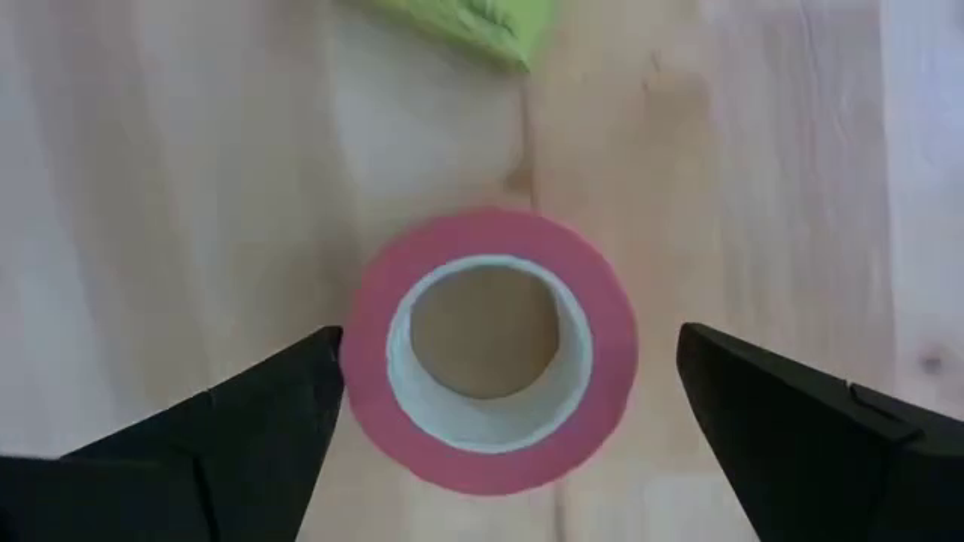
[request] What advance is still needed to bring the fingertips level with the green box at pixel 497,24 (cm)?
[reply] 2.3 centimetres
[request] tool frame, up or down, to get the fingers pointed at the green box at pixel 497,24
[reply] up
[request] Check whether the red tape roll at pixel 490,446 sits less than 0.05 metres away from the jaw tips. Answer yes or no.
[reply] yes
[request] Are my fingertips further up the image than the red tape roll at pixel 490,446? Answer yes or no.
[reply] yes
